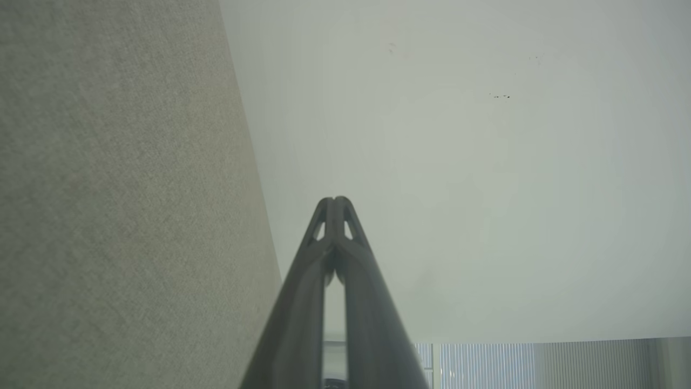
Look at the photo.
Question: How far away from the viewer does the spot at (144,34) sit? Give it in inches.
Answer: Looks like 6.2 inches.

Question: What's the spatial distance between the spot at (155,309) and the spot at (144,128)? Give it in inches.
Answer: Just about 4.8 inches.

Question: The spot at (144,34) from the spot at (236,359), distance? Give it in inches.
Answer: The distance is about 12.6 inches.

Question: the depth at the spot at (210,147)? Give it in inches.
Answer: Depth: 9.3 inches.

